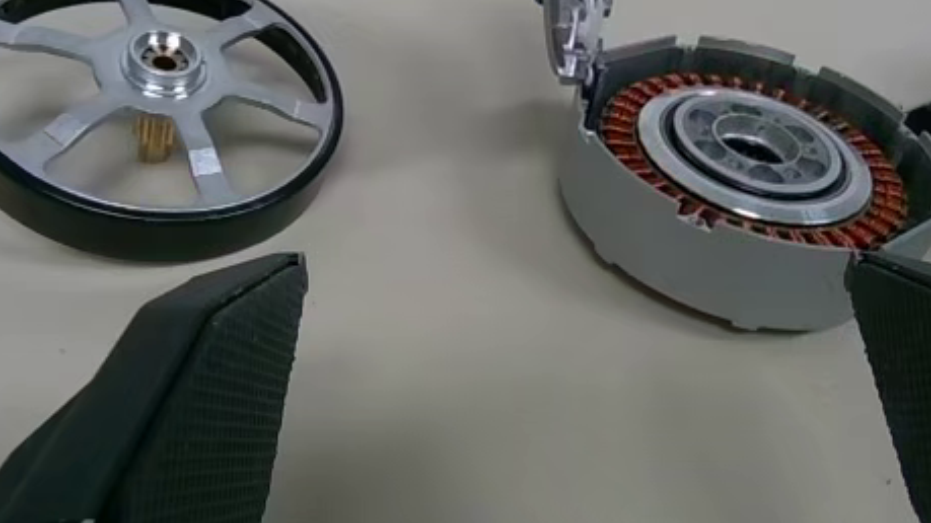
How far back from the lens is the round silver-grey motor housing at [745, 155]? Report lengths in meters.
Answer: 0.202 m.
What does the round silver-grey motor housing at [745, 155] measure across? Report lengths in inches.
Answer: 3.4 in.
